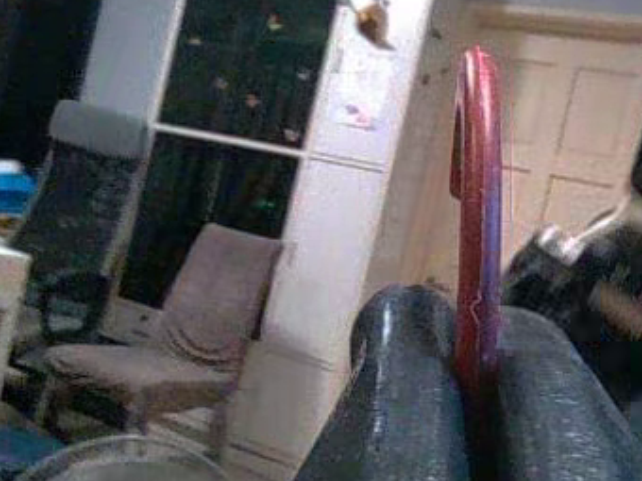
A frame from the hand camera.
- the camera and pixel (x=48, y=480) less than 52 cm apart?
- no
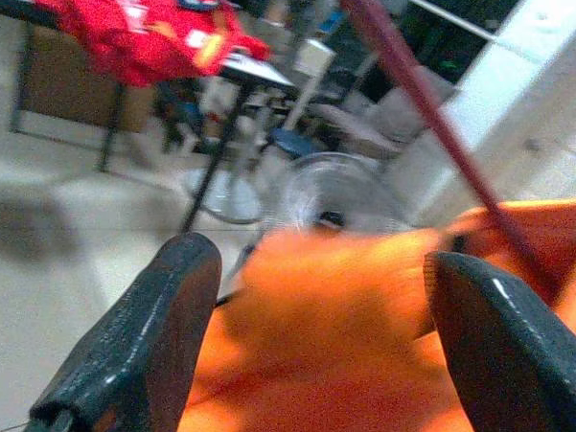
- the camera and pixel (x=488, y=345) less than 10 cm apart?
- yes
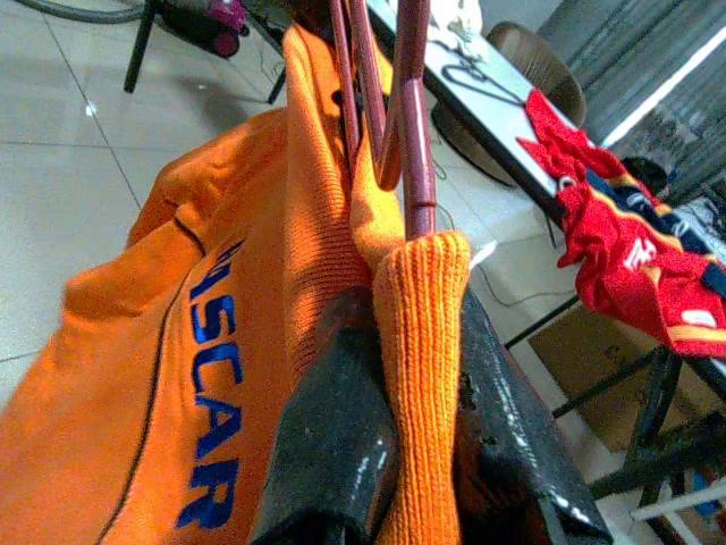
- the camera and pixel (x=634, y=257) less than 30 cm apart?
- no
